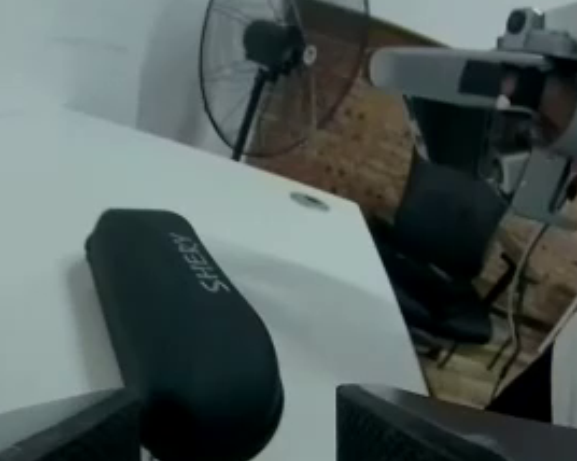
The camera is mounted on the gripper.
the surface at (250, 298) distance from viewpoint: 24.9 centimetres
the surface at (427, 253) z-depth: 144.1 centimetres
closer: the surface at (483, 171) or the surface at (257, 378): the surface at (257, 378)
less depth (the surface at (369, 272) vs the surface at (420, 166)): the surface at (369, 272)
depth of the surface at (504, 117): 17.7 centimetres
